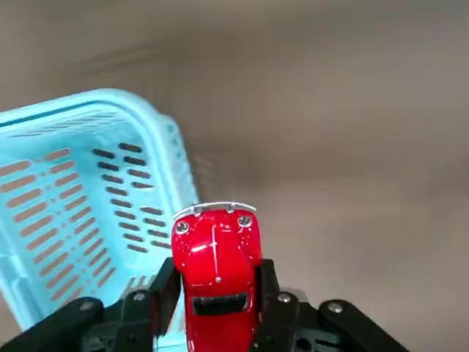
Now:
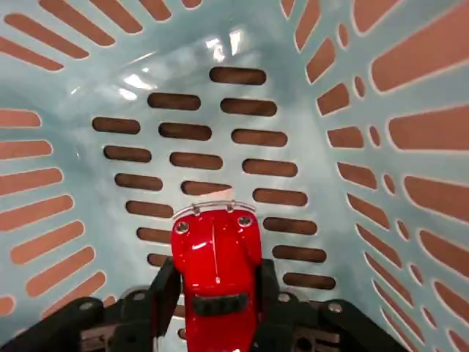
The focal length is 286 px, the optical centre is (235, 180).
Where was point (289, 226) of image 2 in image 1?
hidden
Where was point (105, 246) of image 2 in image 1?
[95, 205]
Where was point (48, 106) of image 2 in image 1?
[73, 143]
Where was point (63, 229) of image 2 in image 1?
[79, 198]
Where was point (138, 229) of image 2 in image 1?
[111, 199]
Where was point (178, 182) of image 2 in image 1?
[130, 182]
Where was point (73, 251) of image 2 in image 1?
[83, 207]
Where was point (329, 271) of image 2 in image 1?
hidden
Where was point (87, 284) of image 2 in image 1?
[88, 221]
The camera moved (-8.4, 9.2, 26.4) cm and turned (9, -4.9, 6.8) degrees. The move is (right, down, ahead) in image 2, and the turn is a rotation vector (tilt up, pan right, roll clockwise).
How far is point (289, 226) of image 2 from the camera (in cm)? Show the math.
Match in image 1: hidden, so can't triangulate
Depth: about 20.1 cm
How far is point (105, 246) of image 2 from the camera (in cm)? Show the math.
Match in image 1: (95, 205)
Lens distortion: small
With the camera's turn undone = (95, 205) rotated by (-9, 4.9, -6.8) degrees = (127, 264)
Parallax in x = 127 - 105 = 22 px
Pixels from centre = 127 - 235 = -108 px
Depth = (focal length * move right - pixels from centre * move ahead) / parallax = (286 * (-8.4) - (-108) * 26.4) / 22 = (-2402.4 - (-2851.2)) / 22 = 448.8 / 22 = 20.4 cm
